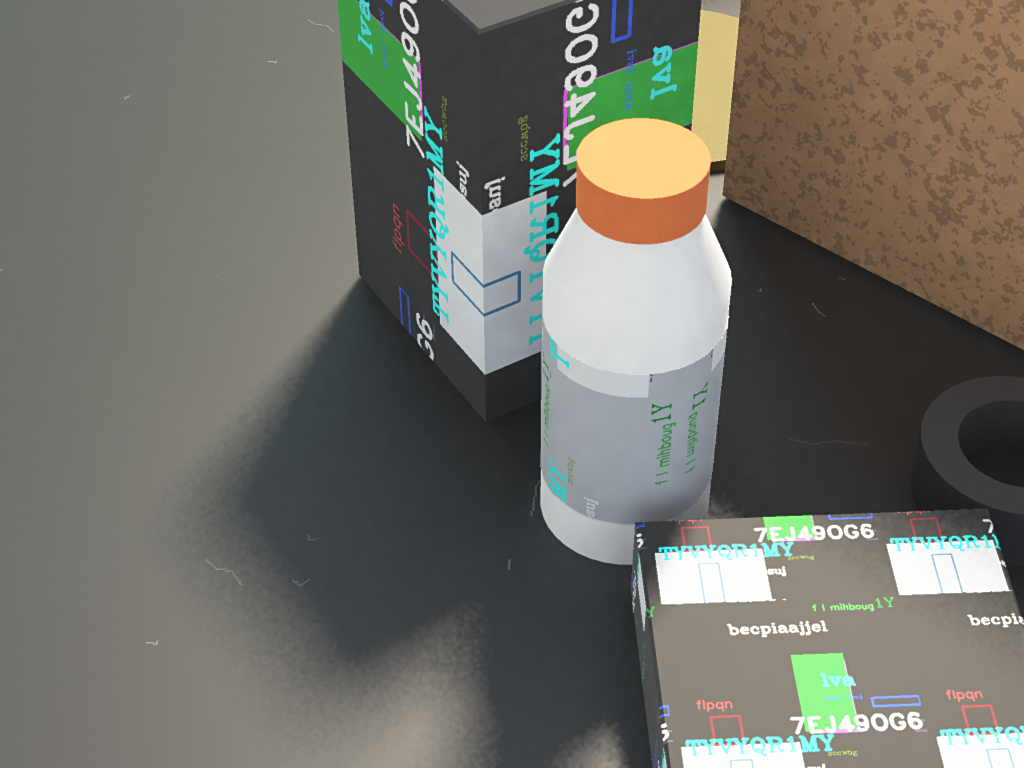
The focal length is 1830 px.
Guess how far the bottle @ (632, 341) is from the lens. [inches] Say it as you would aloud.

Sixteen inches

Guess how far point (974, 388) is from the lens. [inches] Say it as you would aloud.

Nineteen inches

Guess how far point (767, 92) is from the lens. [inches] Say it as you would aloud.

Twenty-one inches

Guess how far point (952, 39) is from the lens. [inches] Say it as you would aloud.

Nineteen inches

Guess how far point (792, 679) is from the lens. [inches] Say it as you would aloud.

Sixteen inches

